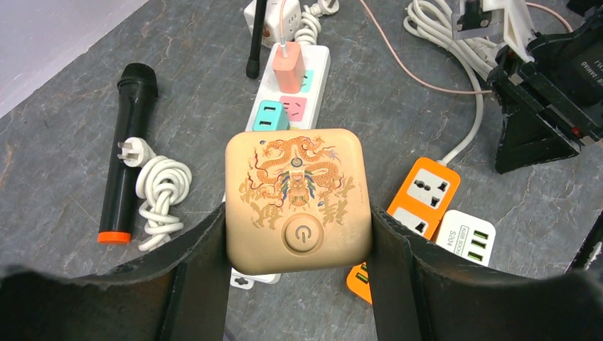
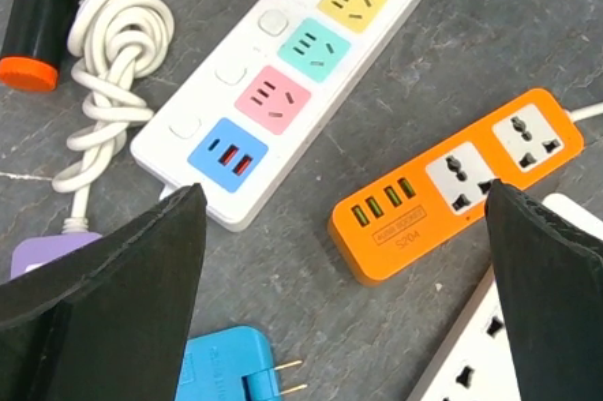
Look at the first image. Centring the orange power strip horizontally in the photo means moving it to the left.
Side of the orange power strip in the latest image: right.
